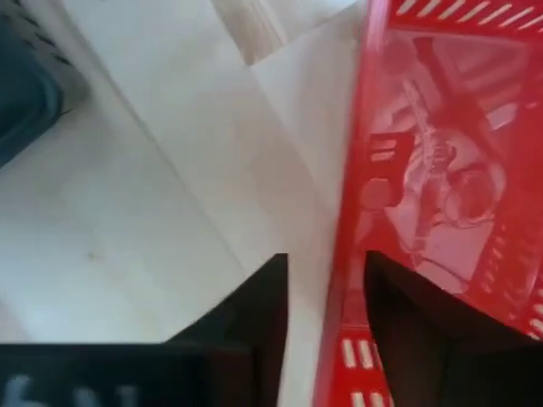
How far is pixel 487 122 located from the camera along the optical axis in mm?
142

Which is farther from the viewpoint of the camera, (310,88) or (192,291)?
(192,291)

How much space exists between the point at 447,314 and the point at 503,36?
0.12 m

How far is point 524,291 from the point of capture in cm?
16.4

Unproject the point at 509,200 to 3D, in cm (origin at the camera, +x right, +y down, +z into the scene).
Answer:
(10.3, -0.1, 15.2)

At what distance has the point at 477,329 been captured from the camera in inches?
2.36

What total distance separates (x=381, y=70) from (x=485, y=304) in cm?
11.8

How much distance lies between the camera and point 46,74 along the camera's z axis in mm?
134

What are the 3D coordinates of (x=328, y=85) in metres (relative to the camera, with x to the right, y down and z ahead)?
(0.022, -0.046, 0.141)

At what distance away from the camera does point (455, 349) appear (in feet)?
0.18

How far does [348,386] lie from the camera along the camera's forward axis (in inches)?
6.01

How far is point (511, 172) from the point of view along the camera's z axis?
148 mm

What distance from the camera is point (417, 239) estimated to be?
0.510ft

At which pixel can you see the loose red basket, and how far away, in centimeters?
[468, 148], 14.5 centimeters

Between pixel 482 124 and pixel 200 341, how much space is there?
0.14 m

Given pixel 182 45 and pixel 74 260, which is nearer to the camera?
pixel 182 45

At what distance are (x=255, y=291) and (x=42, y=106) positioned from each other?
0.11m
